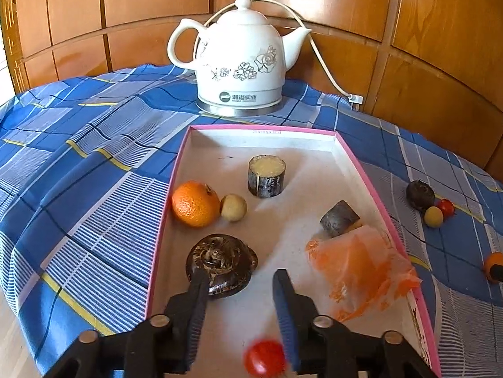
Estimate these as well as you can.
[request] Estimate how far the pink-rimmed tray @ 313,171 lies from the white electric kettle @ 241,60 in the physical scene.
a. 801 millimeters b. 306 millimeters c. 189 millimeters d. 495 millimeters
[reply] c. 189 millimeters
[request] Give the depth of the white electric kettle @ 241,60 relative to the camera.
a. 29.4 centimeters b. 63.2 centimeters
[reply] a. 29.4 centimeters
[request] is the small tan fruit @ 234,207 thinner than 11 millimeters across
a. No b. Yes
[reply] a. No
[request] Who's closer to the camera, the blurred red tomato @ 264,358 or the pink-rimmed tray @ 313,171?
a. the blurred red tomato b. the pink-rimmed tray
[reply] a. the blurred red tomato
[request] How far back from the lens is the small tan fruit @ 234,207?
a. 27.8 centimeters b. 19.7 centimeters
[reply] b. 19.7 centimeters
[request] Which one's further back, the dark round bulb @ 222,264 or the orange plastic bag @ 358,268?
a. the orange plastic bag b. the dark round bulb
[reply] b. the dark round bulb
